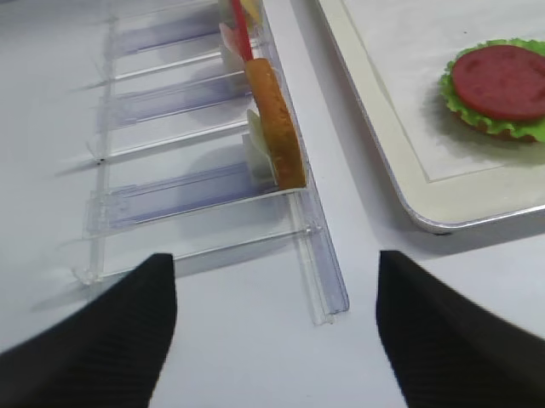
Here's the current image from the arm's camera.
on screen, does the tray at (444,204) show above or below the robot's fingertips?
Above.

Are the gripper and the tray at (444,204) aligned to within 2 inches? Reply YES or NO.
NO.

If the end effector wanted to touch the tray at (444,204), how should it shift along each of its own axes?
Right: 5.0 inches, down: 2.2 inches, forward: 7.0 inches.

